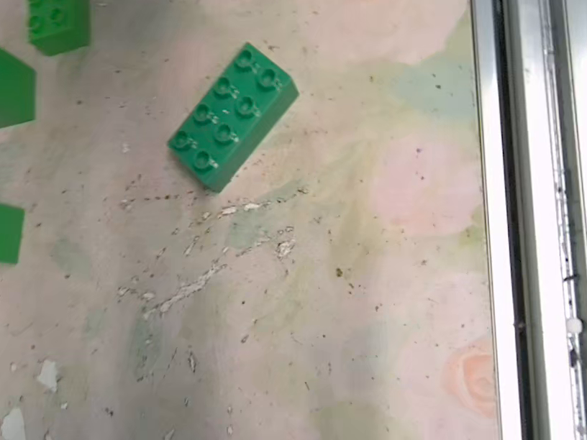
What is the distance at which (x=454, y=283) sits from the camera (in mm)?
223

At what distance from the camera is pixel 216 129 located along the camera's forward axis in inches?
9.03

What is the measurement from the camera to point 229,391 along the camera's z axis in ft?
0.77

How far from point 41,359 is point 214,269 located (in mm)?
113

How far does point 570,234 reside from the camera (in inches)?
8.66

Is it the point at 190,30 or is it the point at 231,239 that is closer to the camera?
the point at 231,239

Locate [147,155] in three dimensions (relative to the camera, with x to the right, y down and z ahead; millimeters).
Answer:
(-83, -33, 261)

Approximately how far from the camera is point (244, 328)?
0.777 ft

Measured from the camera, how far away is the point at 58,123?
0.28 metres

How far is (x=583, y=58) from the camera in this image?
228mm

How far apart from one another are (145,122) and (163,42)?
0.04 m

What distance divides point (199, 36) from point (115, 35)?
5.5cm

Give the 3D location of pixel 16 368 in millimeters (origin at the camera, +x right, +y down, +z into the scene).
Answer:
(-158, 79, 260)

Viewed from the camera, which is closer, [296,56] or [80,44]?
[296,56]

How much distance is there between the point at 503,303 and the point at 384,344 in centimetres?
5.2

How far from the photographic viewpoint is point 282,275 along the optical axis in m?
0.24

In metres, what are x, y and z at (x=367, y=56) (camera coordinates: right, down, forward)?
(0.035, -0.075, 0.244)

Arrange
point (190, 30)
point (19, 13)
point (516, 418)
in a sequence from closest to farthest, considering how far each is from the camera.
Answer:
point (516, 418)
point (190, 30)
point (19, 13)

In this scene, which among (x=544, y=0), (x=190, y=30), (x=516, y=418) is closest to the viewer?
(x=516, y=418)

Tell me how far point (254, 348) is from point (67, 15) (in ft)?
0.67

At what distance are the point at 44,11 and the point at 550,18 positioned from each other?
265 mm

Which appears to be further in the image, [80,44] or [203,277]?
[80,44]

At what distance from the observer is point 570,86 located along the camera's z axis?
0.746 feet
